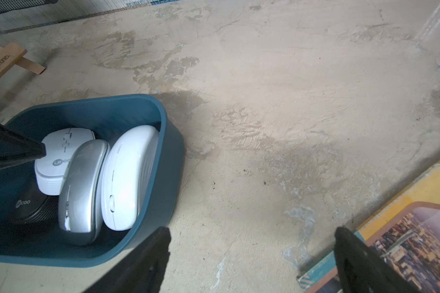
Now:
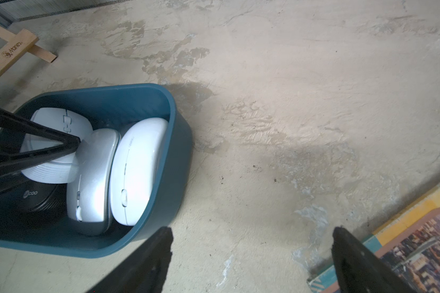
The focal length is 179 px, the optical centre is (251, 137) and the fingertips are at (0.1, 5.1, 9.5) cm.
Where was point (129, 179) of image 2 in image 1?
[117, 185]
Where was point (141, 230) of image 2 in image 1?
[133, 238]
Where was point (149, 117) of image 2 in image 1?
[139, 125]
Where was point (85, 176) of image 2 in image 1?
[74, 186]
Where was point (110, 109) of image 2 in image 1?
[101, 120]
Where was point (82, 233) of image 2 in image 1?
[71, 243]
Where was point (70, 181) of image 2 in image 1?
[61, 193]
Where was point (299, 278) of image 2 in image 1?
[289, 276]
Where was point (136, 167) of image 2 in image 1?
[123, 173]
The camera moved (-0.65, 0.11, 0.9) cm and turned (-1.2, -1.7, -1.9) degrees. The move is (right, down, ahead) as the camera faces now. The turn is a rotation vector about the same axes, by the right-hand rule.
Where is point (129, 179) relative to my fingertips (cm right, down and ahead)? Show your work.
In image 1: (117, 185)
Lens distortion: small
Corrected for the turn = (117, 185) rotated by (1.2, 1.7, 1.9) degrees = (124, 176)
Shift in x = 124 - 129 = -5 px, too small to triangulate
Depth ≈ 18.0 cm
Right of the camera ≈ -12.3 cm
Down from the camera ≈ 3.9 cm
From the fingertips = (right, down, depth) - fingertips = (-12.3, 3.9, 18.0) - (0.1, 5.1, 9.5) = (-12.4, -1.2, 8.5) cm
If I closed now, would that point be between the fingertips? no
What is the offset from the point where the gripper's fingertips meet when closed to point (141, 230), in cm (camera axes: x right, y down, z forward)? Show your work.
In image 1: (133, 238)
Lens distortion: small
Corrected for the turn = (133, 238) rotated by (1.2, 1.7, 1.9) degrees = (139, 228)
Shift in x = 139 - 141 = -2 px, too small to triangulate
Depth ≈ 15.4 cm
Right of the camera ≈ -9.5 cm
Down from the camera ≈ 7.5 cm
From the fingertips = (right, down, depth) - fingertips = (-9.5, 7.5, 15.4) - (0.1, 5.1, 9.5) = (-9.6, 2.4, 5.9) cm
If I closed now, would that point be between the fingertips? no
